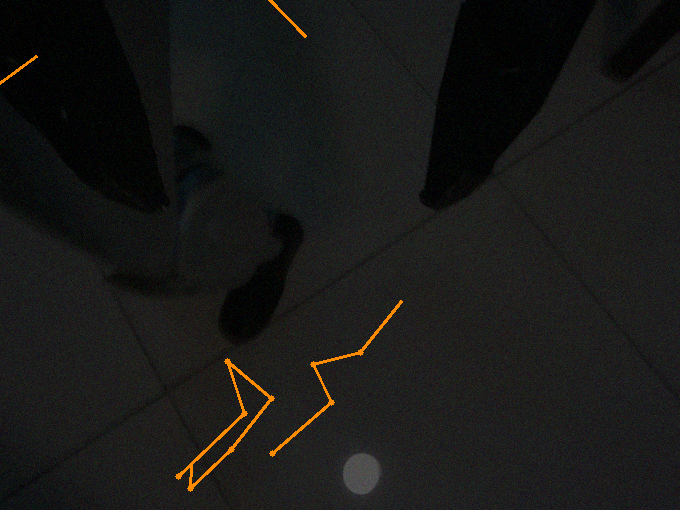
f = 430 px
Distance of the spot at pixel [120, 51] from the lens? 0.088 m
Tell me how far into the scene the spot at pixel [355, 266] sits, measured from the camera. 0.622 m
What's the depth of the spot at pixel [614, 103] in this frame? 0.651 m
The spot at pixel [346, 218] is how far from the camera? 0.641 m
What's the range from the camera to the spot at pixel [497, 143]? 0.081 m
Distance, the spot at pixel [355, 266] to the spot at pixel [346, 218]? 0.073 m
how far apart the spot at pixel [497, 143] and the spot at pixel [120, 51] 0.078 m
